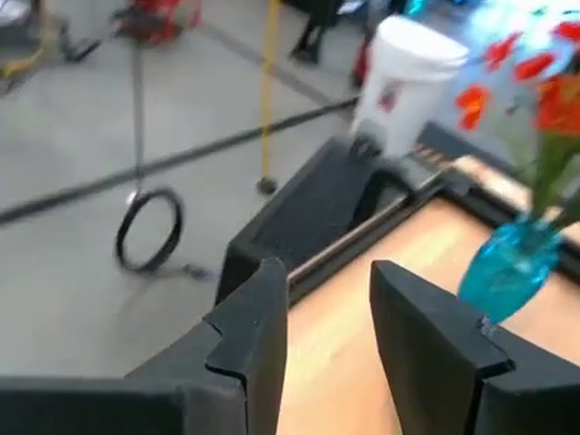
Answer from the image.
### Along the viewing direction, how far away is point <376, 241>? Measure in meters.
Relative to the camera, point <376, 241> sits at a depth of 0.580 meters.

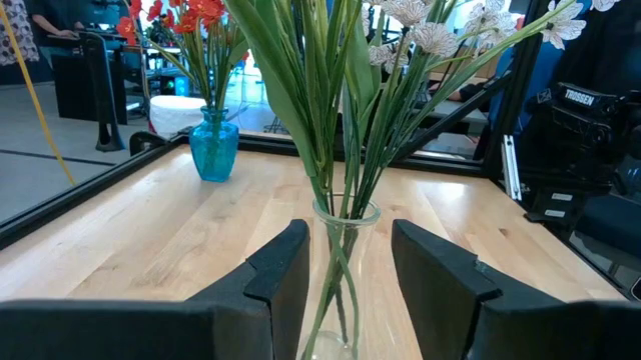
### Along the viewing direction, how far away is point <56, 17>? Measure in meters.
Relative to the camera, point <56, 17> sits at a depth of 3.709 meters.

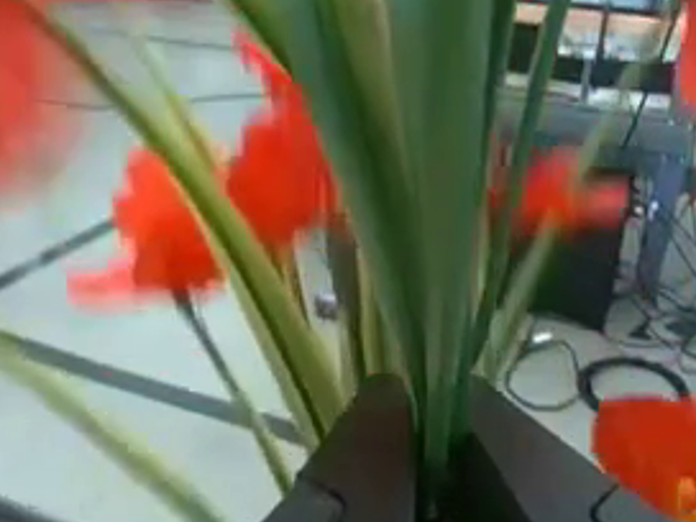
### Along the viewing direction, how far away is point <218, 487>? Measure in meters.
Relative to the camera, point <218, 487> sits at a depth of 1.775 meters.

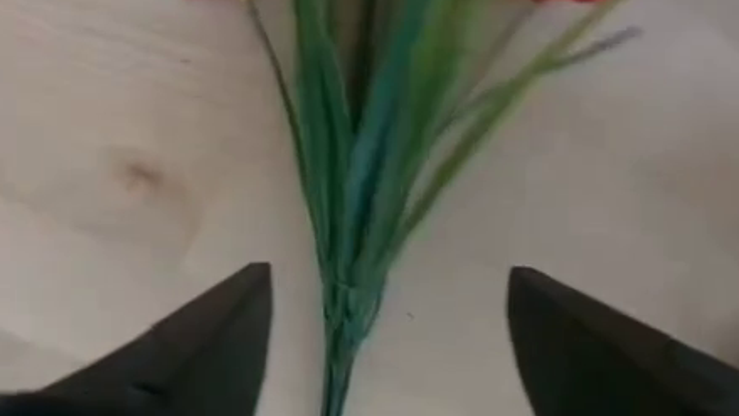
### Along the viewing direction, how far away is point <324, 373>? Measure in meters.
Relative to the camera, point <324, 373> sits at a depth of 0.190 meters.

